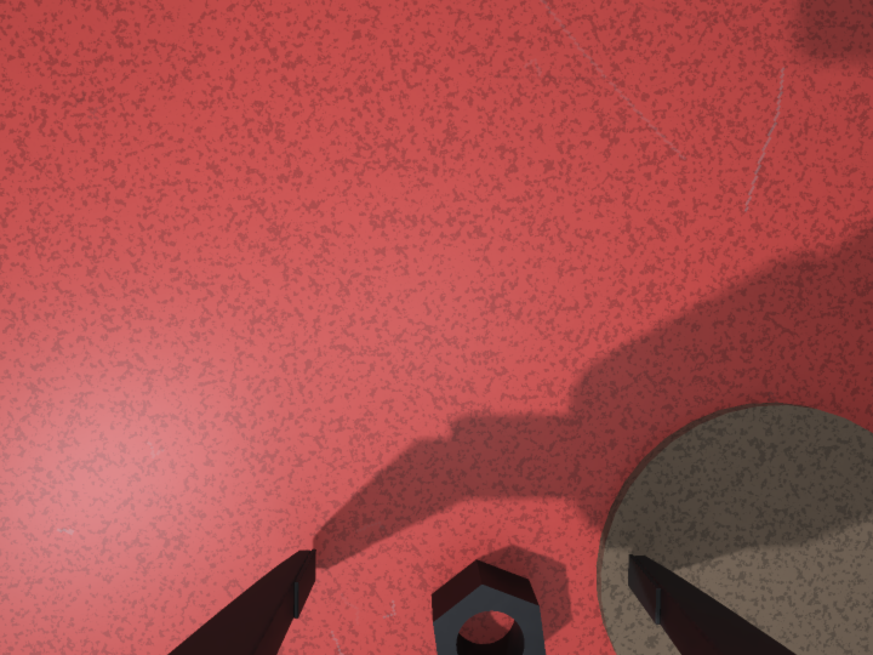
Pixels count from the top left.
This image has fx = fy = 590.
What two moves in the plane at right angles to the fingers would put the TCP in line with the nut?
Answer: Right: 3 mm / down: 3 mm
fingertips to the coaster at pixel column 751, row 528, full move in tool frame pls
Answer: Right: 71 mm / up: 9 mm / forward: 3 mm
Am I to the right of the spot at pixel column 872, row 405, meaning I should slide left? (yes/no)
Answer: No
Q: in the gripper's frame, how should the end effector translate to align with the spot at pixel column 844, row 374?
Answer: Right: 97 mm / up: 48 mm
